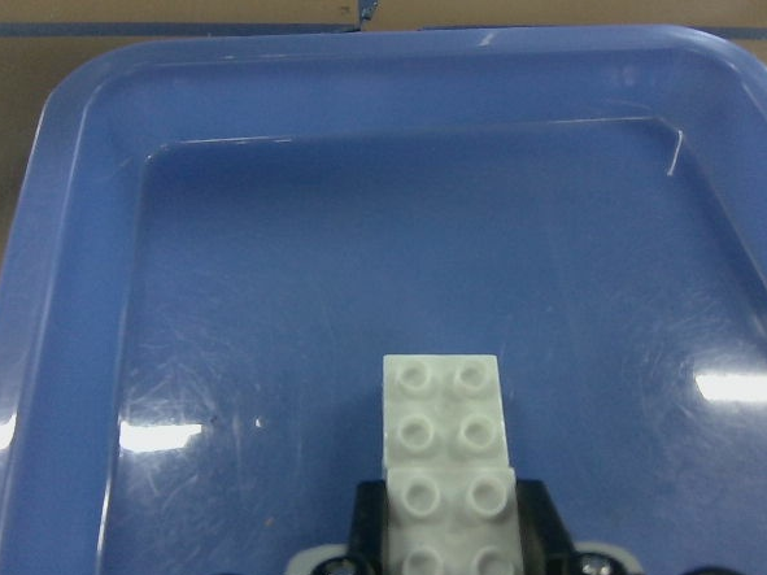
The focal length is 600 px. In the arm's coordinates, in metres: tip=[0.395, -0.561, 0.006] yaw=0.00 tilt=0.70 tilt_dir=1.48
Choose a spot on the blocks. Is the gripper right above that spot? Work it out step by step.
Blocks: pixel (443, 419)
Going straight down, the gripper lands at: (452, 522)
Error right in the image ≈ -0.003 m
Error up in the image ≈ 0.022 m
Image right, in the arm's axes = (cos(yaw), sin(yaw)) = (cos(0.00), sin(0.00)) = (1.000, 0.000)
Image up, in the arm's axes = (-sin(yaw), cos(yaw)) = (0.000, 1.000)
Move = error right × image right + error up × image up = -0.003 × (1.000, 0.000) + 0.022 × (0.000, 1.000) = (-0.003, 0.022) m
New position = tip + move = (0.395, -0.561) + (-0.003, 0.022) = (0.392, -0.539) m
Length of the move = √((-0.003)² + 0.022²) = 0.022 m
Lined up (within 0.02 m)? 0.022 ≥ 0.02, so no
